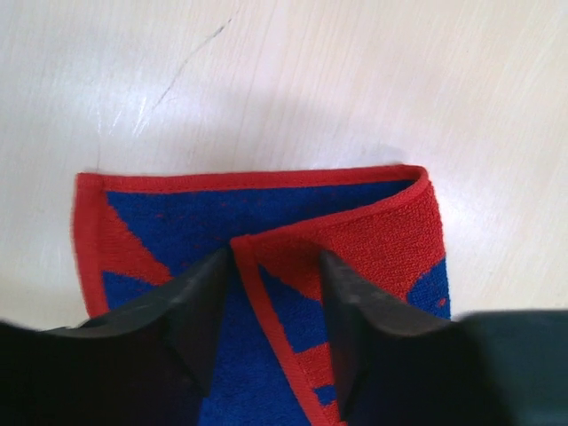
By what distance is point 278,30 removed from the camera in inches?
5.32

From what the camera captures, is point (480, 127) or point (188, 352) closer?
point (188, 352)

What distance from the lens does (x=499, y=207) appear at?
166 mm

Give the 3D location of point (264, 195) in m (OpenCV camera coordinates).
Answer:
(-0.009, -0.009, 0.143)

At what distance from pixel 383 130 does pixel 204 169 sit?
0.078 m

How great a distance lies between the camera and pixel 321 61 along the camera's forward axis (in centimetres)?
14.0

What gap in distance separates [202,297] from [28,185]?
3.35 inches

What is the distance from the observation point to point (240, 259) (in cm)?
14.4

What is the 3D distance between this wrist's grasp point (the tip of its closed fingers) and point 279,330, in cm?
3.4

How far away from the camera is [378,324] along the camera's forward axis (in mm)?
69

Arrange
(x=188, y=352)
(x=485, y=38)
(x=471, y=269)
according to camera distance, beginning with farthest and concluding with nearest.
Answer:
(x=471, y=269), (x=485, y=38), (x=188, y=352)

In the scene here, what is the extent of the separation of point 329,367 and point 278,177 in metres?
0.090

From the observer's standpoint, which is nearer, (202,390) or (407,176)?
(202,390)

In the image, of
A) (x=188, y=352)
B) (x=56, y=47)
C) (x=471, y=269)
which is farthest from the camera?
(x=471, y=269)

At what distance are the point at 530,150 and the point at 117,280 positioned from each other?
0.196 meters

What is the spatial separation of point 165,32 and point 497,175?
0.157m

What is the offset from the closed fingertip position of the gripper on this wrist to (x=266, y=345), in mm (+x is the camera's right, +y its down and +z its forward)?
(-3, 41, 5)

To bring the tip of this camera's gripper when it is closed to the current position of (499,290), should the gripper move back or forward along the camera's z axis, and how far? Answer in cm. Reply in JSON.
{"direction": "forward", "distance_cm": 2.5}

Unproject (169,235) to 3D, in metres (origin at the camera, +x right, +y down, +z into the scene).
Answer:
(-0.049, 0.007, 0.144)

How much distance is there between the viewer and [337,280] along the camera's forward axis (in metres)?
0.106

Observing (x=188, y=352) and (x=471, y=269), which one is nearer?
(x=188, y=352)

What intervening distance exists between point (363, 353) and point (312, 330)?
89 millimetres

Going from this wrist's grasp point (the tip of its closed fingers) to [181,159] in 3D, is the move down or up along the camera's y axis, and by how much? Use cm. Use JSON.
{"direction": "up", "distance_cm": 4.0}

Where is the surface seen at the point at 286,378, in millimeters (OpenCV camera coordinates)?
(0, 74, 159)

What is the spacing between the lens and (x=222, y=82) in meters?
0.135

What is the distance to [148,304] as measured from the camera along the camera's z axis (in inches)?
3.41

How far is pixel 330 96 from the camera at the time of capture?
0.470ft
